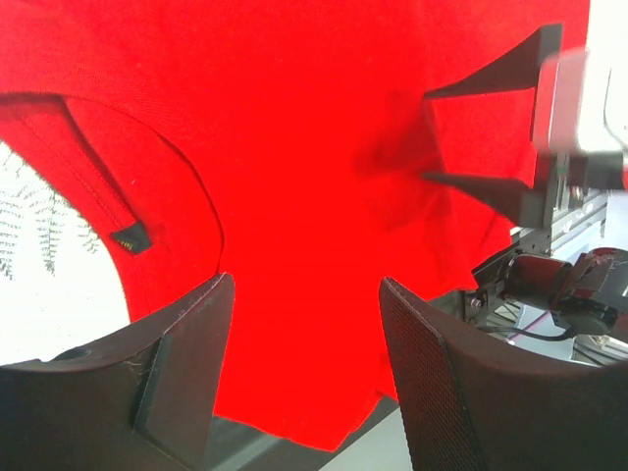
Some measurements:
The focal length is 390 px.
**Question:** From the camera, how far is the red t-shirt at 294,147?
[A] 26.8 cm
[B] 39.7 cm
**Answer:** [A] 26.8 cm

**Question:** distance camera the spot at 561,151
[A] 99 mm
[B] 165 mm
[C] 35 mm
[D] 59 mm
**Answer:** [B] 165 mm

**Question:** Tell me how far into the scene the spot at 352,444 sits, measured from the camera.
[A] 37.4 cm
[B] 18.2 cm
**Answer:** [A] 37.4 cm

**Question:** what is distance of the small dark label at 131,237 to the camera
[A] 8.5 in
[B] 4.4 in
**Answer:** [A] 8.5 in

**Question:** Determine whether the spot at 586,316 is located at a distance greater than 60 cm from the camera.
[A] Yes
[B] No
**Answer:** [B] No

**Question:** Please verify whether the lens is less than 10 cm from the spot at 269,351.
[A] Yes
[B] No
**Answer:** [B] No

